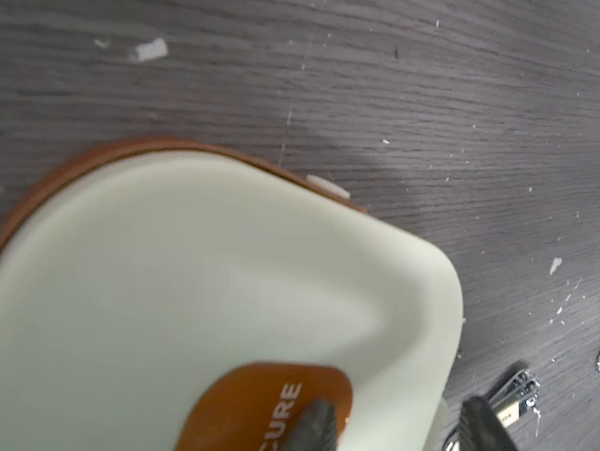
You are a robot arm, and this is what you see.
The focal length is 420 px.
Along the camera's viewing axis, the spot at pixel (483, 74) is 13.4 centimeters out.
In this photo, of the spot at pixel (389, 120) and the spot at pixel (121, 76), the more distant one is the spot at pixel (389, 120).
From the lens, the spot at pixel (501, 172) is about 15.2 centimeters away.
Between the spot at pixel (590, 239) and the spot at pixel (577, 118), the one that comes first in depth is the spot at pixel (577, 118).
